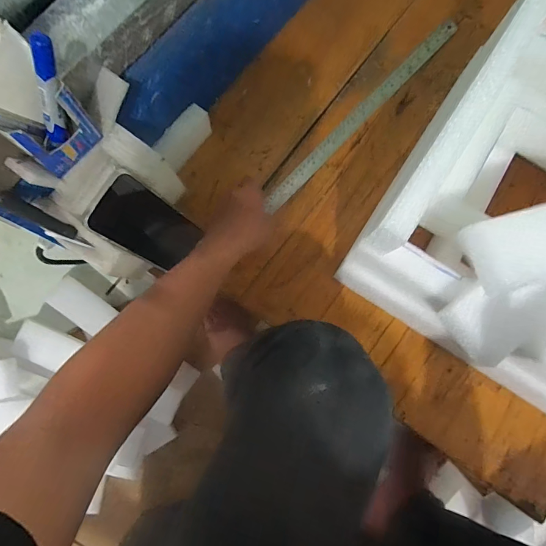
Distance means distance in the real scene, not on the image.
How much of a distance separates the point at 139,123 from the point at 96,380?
0.35m

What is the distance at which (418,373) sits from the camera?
1.786 ft

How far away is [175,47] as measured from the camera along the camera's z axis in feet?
1.52

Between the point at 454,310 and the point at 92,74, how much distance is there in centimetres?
47.1

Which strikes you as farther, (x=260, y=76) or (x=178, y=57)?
(x=260, y=76)

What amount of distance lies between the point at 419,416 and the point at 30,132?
0.59 meters

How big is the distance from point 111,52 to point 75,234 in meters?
0.20

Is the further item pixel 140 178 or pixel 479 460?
pixel 479 460

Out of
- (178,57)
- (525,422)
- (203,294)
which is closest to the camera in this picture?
(203,294)

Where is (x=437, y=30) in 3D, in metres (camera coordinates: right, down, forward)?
(0.290, -0.427, 0.646)

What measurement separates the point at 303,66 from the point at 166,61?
27.6cm

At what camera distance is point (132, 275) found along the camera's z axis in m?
0.49

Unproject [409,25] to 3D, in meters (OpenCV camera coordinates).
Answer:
(0.244, -0.441, 0.654)

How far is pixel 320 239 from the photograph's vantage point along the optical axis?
584mm

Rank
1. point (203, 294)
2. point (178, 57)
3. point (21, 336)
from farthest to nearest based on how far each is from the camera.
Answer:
point (21, 336) → point (178, 57) → point (203, 294)

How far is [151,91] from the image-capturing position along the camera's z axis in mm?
478

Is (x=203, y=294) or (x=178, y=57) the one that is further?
(x=178, y=57)

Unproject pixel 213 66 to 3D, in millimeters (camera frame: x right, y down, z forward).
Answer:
(-89, -310, 551)

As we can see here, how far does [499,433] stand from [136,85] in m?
0.68

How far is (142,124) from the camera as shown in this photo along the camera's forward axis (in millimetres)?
503

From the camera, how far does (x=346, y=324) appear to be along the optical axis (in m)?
0.56

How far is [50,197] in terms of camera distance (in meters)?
0.44

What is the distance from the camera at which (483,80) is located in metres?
0.39
